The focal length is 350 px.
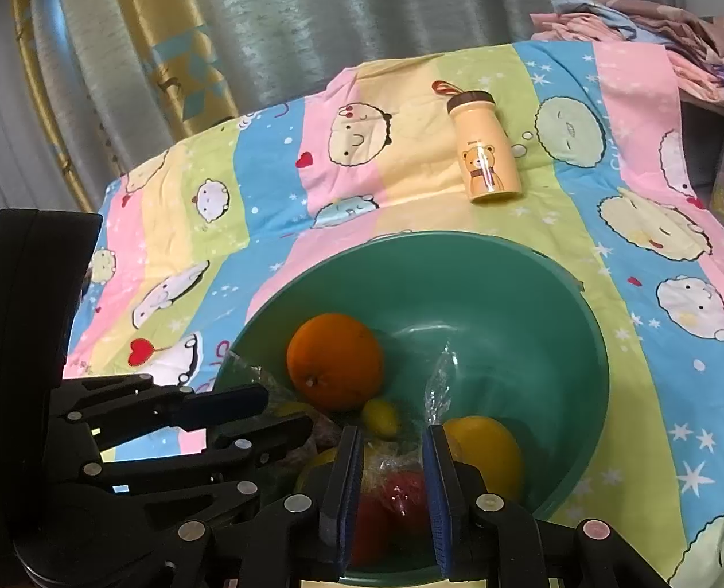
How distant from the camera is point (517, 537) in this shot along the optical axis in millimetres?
55

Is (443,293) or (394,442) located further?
(443,293)

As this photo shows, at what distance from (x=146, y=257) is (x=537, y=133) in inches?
28.37

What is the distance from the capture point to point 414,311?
25.8 centimetres

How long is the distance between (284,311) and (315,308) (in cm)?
2.2

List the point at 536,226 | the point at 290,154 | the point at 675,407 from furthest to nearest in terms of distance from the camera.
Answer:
the point at 290,154
the point at 536,226
the point at 675,407

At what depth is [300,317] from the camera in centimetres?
24.5

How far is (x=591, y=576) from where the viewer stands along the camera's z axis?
4.0 centimetres

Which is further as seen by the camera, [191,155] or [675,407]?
[191,155]

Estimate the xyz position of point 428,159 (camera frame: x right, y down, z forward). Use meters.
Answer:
(0.088, -0.190, 0.463)

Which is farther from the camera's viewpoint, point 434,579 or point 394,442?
point 394,442

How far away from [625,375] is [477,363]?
0.360 ft

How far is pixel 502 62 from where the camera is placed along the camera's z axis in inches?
16.12

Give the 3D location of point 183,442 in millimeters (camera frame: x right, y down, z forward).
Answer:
(-155, 120, 255)

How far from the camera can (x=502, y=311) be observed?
21.8 centimetres

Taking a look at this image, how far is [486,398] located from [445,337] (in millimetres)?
55

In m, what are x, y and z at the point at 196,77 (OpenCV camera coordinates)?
(-0.489, -0.647, 0.815)

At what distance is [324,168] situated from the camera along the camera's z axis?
495mm

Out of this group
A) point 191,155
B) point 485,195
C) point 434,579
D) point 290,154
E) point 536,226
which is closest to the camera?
point 434,579

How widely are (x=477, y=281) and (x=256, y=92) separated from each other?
0.91 metres

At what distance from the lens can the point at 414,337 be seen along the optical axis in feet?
0.84

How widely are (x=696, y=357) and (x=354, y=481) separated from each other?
0.27m

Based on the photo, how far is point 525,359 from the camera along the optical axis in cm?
20.8
